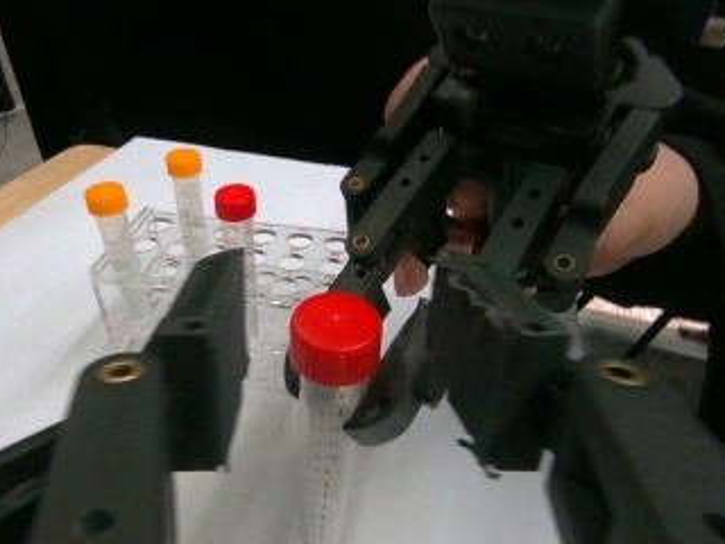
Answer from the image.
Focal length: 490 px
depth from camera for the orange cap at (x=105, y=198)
around 10.2 inches
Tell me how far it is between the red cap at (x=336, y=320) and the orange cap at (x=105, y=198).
around 7.5 inches
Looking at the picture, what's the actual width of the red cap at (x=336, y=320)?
around 0.8 inches
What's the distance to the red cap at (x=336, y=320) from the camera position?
around 4.5 inches
